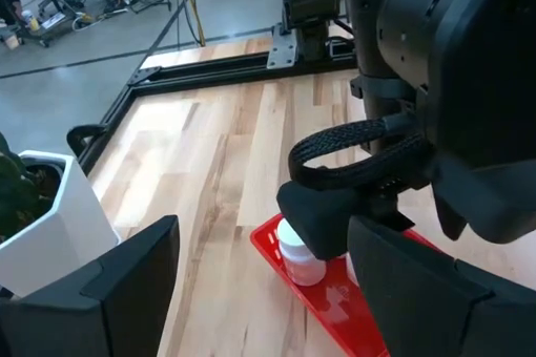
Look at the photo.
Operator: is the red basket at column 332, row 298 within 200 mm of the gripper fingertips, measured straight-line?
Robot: No
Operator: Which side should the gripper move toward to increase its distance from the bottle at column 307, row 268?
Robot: Left
